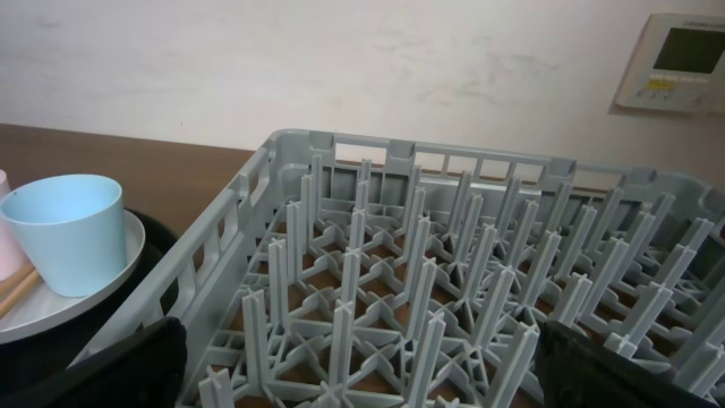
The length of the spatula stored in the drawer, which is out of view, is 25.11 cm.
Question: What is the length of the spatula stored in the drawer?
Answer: The spatula is 25.11 cm long.

Question: In this image, is the pale round plate @ 126,260 over 70 cm away from the camera?
Answer: no

Question: Let me check the distance from the pale round plate @ 126,260 to pixel 238,111.
Answer: approximately 34.5 cm

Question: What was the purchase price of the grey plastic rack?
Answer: The price of the rack cannot be determined from the photo.

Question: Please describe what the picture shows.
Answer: The picture shows a grey plastic rack with rows of upright pegs on a brown surface, with a light blue cup on a pale round plate to the left and a pale wall-mounted panel with a dark screen at the upper right.

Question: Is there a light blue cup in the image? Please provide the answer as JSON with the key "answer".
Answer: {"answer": "yes"}

